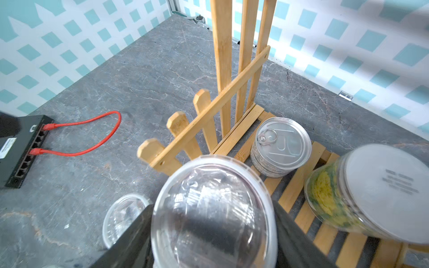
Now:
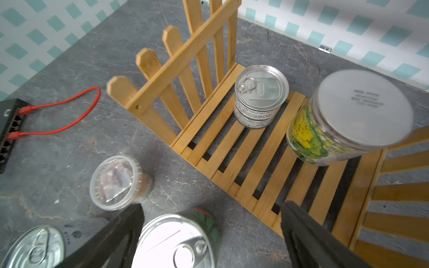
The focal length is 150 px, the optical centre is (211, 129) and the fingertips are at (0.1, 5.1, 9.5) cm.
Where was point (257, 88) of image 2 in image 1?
[278, 142]
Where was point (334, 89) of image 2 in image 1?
[363, 165]
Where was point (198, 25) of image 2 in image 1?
[227, 83]
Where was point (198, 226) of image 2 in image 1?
out of view
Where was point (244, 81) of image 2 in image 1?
[265, 132]
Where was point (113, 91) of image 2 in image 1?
[142, 153]
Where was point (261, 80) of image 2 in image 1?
[282, 133]
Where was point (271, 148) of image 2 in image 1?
[288, 199]
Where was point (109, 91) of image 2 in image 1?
[139, 154]
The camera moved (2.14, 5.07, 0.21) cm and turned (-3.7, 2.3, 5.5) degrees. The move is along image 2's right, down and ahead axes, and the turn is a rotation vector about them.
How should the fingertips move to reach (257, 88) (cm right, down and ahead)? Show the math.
In image 1: (278, 142)
Lens distortion: small, but non-square pixels can throw off triangulation
Estimated depth ≈ 22.2 cm
Right of the camera ≈ 6.8 cm
Down from the camera ≈ -5.7 cm
From the fingertips = (right, down, depth) - fingertips = (6.8, -5.7, 22.2) - (0.1, 5.1, 9.5) = (6.7, -10.8, 12.7) cm
Would closing now pinch that exact spot? no
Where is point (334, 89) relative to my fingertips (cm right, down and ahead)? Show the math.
In image 1: (363, 165)
Lens distortion: small, but non-square pixels can throw off triangulation
Estimated depth ≈ 16.4 cm
Right of the camera ≈ 13.5 cm
Down from the camera ≈ -4.1 cm
From the fingertips = (right, down, depth) - fingertips = (13.5, -4.1, 16.4) - (0.1, 5.1, 9.5) = (13.4, -9.2, 6.9) cm
Would closing now pinch that exact spot? no
